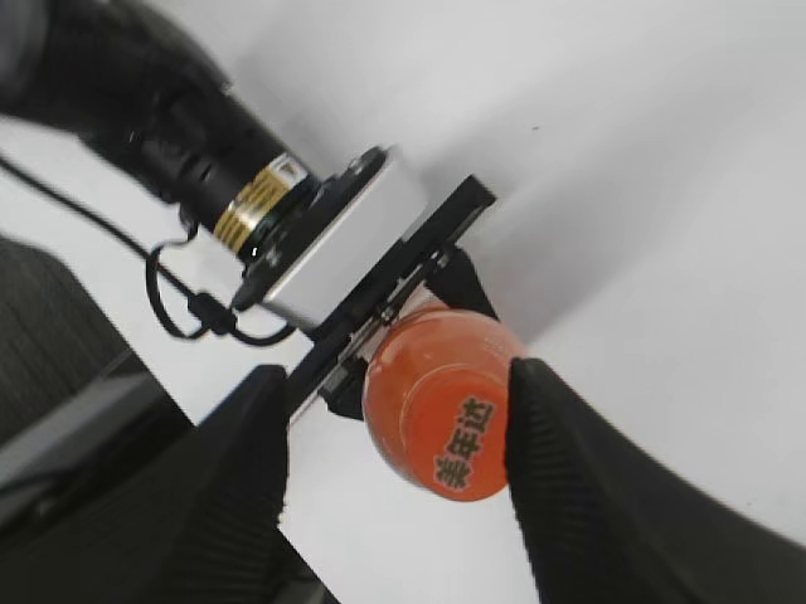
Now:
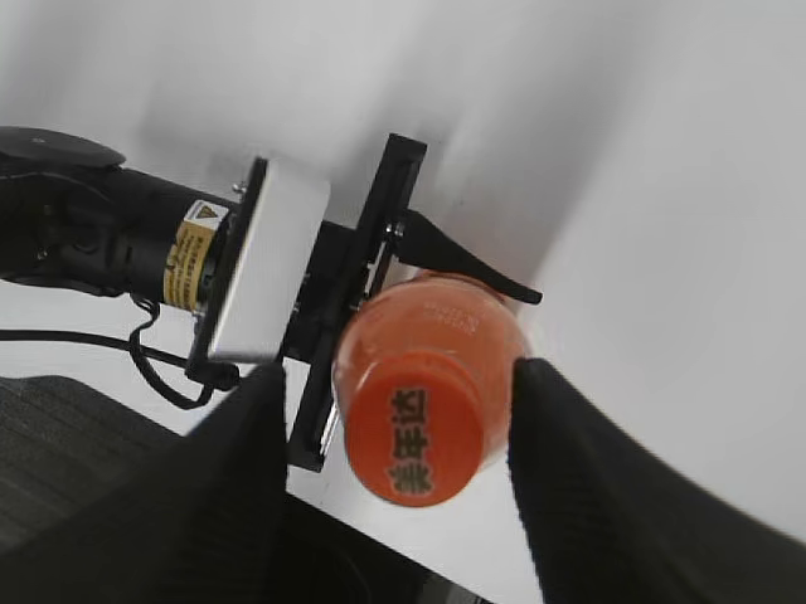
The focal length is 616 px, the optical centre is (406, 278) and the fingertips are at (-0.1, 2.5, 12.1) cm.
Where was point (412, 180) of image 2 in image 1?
[468, 222]
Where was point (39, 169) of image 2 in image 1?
[176, 63]
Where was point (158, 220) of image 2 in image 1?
[245, 156]
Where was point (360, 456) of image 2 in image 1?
[415, 440]
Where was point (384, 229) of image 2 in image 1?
[429, 255]
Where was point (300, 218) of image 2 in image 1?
[392, 219]
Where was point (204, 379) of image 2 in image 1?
[208, 319]
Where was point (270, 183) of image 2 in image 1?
[384, 176]
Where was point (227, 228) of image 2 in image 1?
[311, 194]
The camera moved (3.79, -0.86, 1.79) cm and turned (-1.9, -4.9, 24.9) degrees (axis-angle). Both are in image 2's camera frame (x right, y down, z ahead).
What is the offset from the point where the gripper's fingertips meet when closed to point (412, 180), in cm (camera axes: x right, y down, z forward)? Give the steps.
Match in image 1: (468, 222)
Lens distortion: small
Corrected for the turn = (468, 222) rotated by (1.9, 4.9, -24.9) degrees = (486, 169)
Disparity in x = 486 − 412 = 74 px
Pixels from centre = 486 − 406 = 80 px
Depth = (focal length × move right − pixels from centre × move ahead) ÷ disparity = (616 × 3.79 − 80 × 1.79) ÷ 74 = (2334.64 − 143.2) ÷ 74 = 2191.44 ÷ 74 = 29.6 cm
Right of the camera = (x − centre x) × depth ÷ focal length = (412 − 406) × 29.6 ÷ 616 = 0.3 cm
Down from the camera = (y − centre y) × depth ÷ focal length = (180 − 278) × 29.6 ÷ 616 = -4.7 cm
Offset = (right, down, depth) − fingertips = (0.3, -4.7, 29.6) − (-0.1, 2.5, 12.1) = (0.4, -7.2, 17.5) cm
Between the fingers? no
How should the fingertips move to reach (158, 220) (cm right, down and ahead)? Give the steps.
Match in image 1: (245, 156)
Lens distortion: small
Corrected for the turn = (245, 156) rotated by (1.9, 4.9, -24.9) degrees = (258, 205)
Disparity in x = 258 − 158 = 100 px
Pixels from centre = 258 − 406 = -148 px
Depth = (focal length × move right − pixels from centre × move ahead) ÷ disparity = (616 × 3.79 − (-148) × 1.79) ÷ 100 = (2334.64 − (-264.92)) ÷ 100 = 2599.56 ÷ 100 = 26.0 cm
Right of the camera = (x − centre x) × depth ÷ focal length = (158 − 406) × 26.0 ÷ 616 = -10.5 cm
Down from the camera = (y − centre y) × depth ÷ focal length = (220 − 278) × 26.0 ÷ 616 = -2.4 cm
Offset = (right, down, depth) − fingertips = (-10.5, -2.4, 26.0) − (-0.1, 2.5, 12.1) = (-10.4, -4.9, 13.9) cm
Between the fingers? no
